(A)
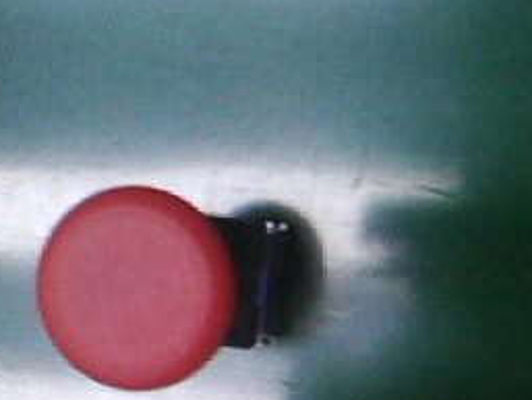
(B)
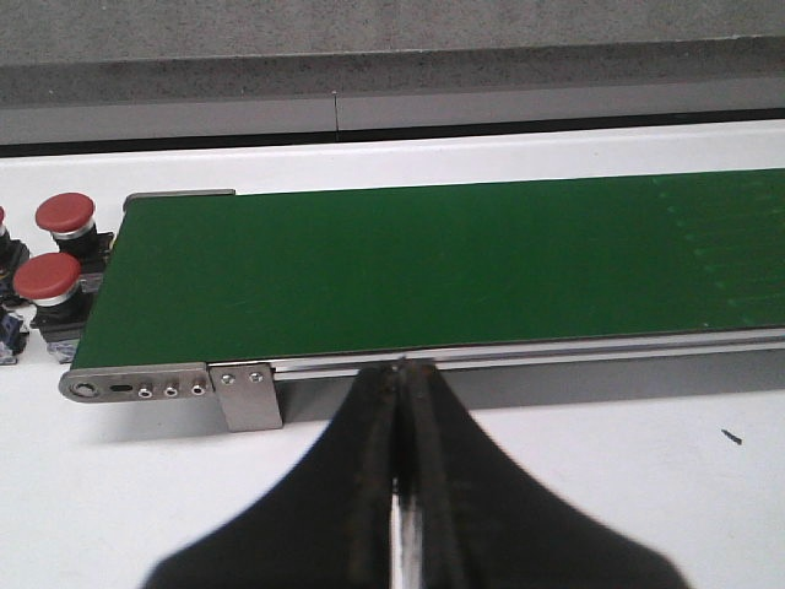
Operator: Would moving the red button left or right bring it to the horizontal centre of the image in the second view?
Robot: right
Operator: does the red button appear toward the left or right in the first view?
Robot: left
